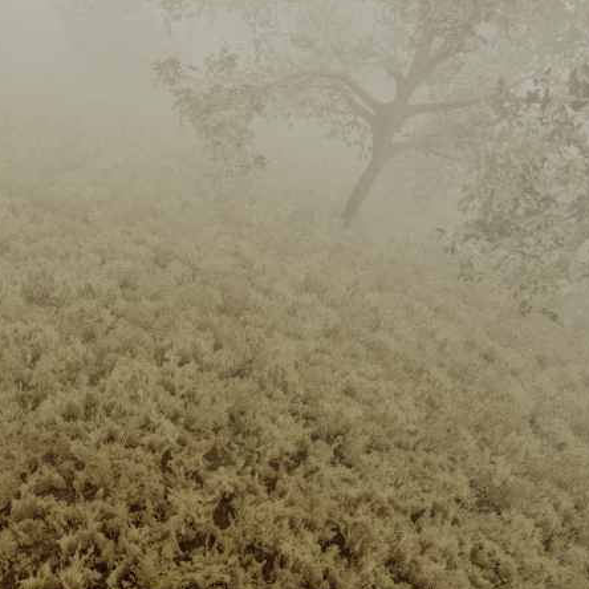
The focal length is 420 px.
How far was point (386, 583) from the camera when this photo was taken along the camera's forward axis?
189 inches

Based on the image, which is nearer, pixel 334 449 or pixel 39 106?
pixel 334 449

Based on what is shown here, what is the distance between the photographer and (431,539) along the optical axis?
5643mm

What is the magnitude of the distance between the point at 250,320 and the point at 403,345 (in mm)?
3125

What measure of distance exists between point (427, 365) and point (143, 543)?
637 cm

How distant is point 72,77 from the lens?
1986 centimetres

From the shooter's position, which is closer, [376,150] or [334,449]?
[334,449]

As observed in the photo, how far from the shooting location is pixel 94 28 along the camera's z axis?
68.5 feet

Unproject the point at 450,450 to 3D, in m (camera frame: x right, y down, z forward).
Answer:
(2.33, 2.39, 6.73)

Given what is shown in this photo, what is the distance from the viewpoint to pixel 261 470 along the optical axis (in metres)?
5.90

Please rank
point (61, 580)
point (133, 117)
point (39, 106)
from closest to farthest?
point (61, 580)
point (39, 106)
point (133, 117)

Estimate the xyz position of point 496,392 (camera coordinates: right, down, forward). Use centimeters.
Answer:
(377, 187, 851)

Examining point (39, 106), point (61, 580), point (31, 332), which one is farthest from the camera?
point (39, 106)

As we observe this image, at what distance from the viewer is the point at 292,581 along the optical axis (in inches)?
187

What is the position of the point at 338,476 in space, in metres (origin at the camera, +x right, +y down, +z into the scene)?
(0.61, 2.63, 6.13)

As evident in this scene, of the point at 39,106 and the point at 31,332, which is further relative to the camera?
the point at 39,106

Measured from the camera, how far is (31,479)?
4505 millimetres

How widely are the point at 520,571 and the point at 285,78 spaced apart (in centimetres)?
1194

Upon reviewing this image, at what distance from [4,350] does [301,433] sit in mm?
4666

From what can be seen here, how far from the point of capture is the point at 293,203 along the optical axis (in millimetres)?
13614

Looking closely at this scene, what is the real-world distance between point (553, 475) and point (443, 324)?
3.63 meters

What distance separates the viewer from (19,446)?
4816mm
